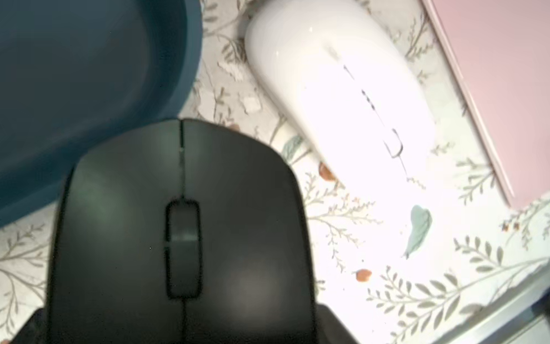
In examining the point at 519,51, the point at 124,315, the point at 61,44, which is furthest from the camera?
the point at 519,51

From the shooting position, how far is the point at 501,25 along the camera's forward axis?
0.759 feet

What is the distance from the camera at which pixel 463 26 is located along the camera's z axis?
8.81 inches

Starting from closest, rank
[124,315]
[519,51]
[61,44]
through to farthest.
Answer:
[124,315] → [61,44] → [519,51]

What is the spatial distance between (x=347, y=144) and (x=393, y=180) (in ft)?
0.116

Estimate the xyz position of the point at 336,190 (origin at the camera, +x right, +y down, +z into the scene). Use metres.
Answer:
(0.030, 0.008, 0.220)

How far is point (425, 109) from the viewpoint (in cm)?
20.0

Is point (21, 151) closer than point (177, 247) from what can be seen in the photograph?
No

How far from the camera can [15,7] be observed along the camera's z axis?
0.495 ft

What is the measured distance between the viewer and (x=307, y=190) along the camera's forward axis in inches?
8.45

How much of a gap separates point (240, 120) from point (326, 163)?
46 millimetres

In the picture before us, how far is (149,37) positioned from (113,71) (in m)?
0.025

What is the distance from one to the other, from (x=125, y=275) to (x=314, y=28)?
0.453 feet

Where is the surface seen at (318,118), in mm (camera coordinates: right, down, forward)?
(18, -23, 180)

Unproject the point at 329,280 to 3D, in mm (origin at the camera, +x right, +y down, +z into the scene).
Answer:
(25, 53, 225)

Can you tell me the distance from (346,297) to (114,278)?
179 mm

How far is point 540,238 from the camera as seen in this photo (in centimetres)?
26.4

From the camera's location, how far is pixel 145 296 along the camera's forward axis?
0.069 m

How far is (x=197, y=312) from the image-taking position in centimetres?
7.2

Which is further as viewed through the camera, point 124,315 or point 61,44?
point 61,44

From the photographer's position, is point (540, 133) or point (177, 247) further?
point (540, 133)

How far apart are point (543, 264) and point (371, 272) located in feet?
0.332

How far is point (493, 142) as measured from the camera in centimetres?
24.3
